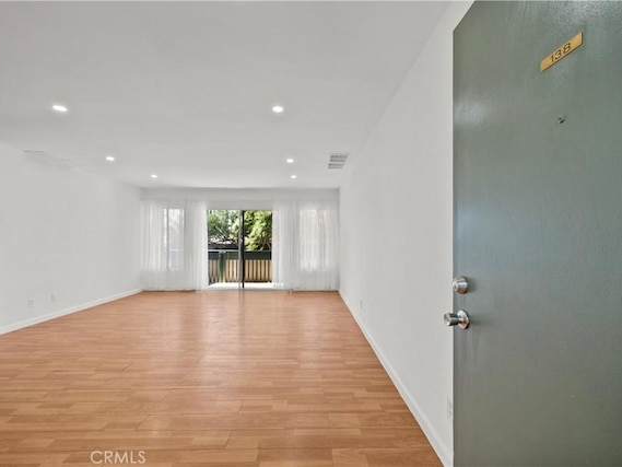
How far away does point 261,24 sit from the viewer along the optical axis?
2.07m

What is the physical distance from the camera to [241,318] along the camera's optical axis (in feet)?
18.1

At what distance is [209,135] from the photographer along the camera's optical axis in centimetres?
420

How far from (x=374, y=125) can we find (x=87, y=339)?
171 inches

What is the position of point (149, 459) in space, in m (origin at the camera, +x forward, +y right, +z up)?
(2.00, -0.92, -1.29)

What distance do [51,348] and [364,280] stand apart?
3816mm

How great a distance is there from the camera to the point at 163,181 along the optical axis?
7.40m

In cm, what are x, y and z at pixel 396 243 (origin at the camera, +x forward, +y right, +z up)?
(292, 72, -8)

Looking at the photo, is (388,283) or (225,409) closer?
(225,409)

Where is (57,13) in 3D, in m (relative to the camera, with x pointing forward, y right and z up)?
(2.00, -1.44, 1.25)

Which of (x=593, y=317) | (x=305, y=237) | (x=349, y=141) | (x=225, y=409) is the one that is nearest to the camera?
(x=593, y=317)

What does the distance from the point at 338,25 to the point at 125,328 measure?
4.73 meters

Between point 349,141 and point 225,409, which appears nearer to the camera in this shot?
point 225,409

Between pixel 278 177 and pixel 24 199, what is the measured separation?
13.1ft

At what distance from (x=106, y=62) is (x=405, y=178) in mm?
2340

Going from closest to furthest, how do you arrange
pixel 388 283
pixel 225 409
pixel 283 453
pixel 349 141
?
pixel 283 453 → pixel 225 409 → pixel 388 283 → pixel 349 141

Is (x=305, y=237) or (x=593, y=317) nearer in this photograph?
(x=593, y=317)

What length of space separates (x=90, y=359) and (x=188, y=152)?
2.88m

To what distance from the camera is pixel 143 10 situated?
1954 millimetres

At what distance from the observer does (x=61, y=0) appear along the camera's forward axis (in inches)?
74.6

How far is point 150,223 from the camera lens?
27.9 feet

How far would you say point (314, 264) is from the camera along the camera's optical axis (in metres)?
8.48

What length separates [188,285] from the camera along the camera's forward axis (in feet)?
28.0
